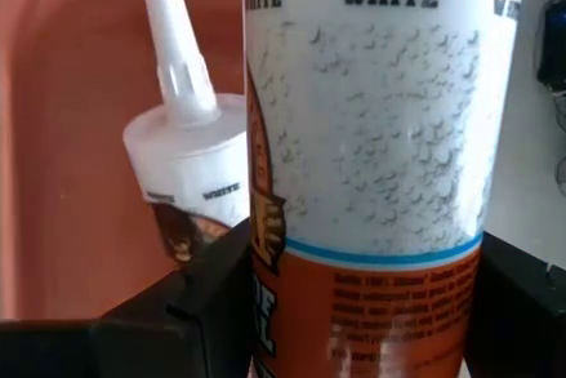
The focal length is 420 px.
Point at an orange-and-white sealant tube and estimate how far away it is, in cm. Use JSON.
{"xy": [383, 4], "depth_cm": 5.2}
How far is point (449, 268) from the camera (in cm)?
6.5
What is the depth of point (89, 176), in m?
0.213
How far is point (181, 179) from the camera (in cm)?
13.7
